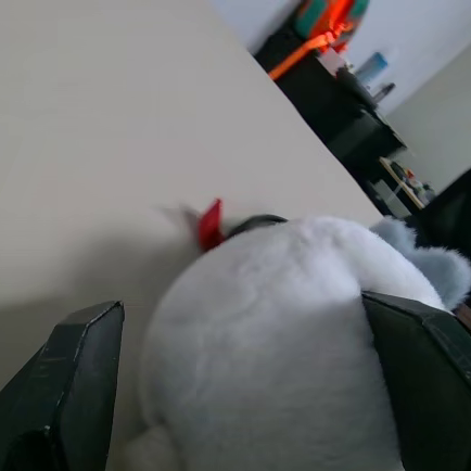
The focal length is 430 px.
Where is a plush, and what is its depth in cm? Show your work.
Location: (265, 401)
Edges: (145, 340), (384, 386)
Apparent span = sqrt((384 - 145)^2 + (386 - 340)^2) = 243 px
Actual span ≈ 5.4 cm
Distance from the camera = focal length * actual span / apparent span = 430 * 5.4 / 243 = 9.6 cm
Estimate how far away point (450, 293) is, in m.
0.128
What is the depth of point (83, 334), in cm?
7.8
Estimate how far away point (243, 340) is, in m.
0.092
